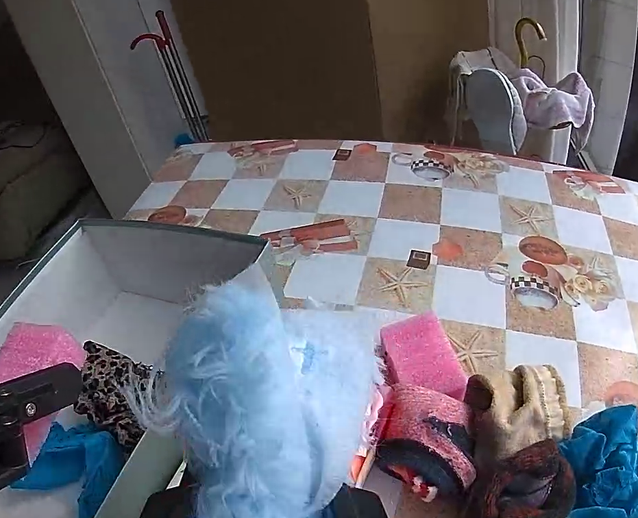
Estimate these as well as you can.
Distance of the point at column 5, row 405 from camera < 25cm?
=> yes
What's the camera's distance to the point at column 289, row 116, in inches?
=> 46.8in
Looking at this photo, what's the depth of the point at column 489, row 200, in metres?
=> 0.445m
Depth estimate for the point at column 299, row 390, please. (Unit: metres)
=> 0.098m
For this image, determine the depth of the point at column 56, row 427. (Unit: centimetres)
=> 28.1cm
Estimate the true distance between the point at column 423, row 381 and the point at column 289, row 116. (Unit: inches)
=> 41.4in
